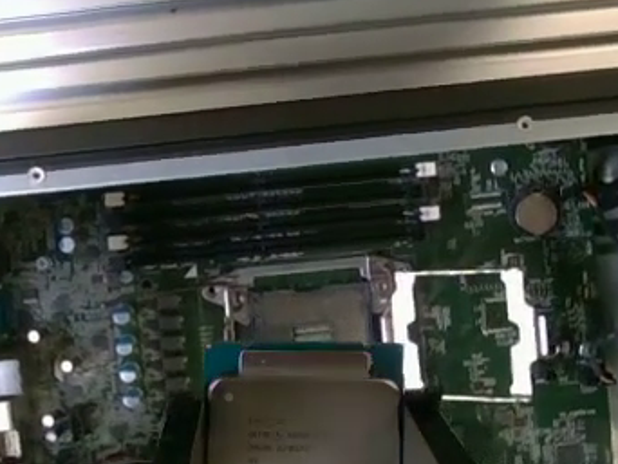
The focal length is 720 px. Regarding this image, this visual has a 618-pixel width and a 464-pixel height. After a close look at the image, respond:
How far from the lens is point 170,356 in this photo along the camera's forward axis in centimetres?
34.8

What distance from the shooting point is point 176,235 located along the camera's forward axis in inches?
13.66

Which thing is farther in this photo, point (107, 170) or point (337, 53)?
point (337, 53)

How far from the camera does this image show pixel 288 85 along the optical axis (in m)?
0.366

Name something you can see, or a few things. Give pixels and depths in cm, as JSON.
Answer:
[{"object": "cpu", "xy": [300, 461], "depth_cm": 15.9}]

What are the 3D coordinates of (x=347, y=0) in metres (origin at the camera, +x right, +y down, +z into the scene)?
(0.020, -0.120, 0.368)

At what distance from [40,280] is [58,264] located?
12mm

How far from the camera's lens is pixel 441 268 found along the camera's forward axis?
1.181ft

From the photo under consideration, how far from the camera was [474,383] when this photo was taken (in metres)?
0.366

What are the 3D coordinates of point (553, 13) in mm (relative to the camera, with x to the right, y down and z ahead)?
(126, -113, 376)

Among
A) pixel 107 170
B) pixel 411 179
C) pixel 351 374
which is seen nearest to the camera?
pixel 351 374

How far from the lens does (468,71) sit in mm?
374

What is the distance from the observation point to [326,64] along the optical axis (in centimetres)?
36.9

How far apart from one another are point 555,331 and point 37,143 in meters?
0.272

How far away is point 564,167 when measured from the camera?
0.362 meters

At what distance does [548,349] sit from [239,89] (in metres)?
0.193

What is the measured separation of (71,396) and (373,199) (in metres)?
0.178

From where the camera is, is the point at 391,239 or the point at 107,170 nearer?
the point at 107,170
